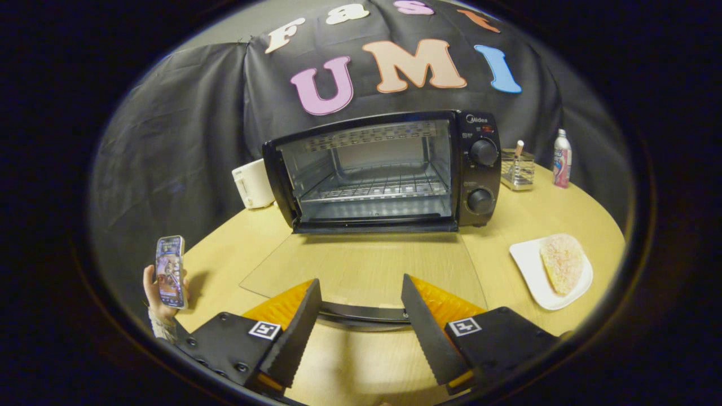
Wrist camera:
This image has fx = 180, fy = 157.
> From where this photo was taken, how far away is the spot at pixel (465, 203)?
Around 8.8 inches
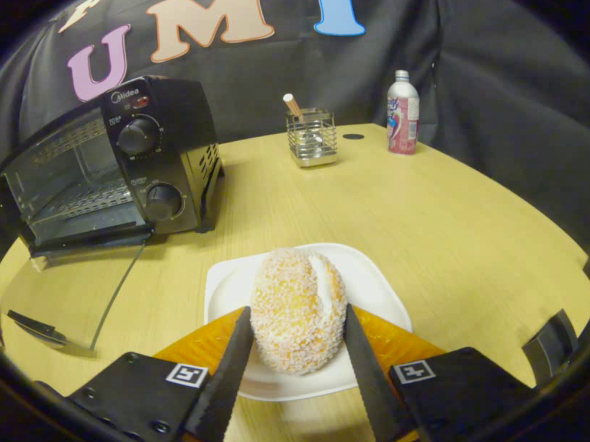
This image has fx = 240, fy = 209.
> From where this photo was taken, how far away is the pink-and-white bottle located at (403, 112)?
Around 13.8 inches
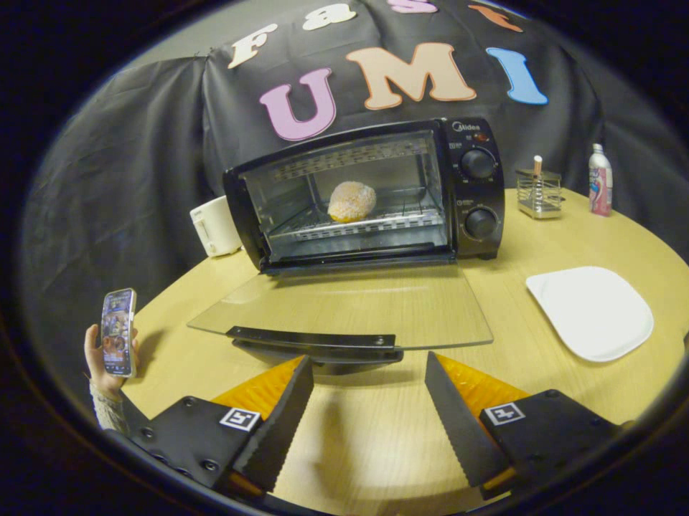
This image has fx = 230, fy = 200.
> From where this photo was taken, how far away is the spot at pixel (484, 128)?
Around 6.6 inches
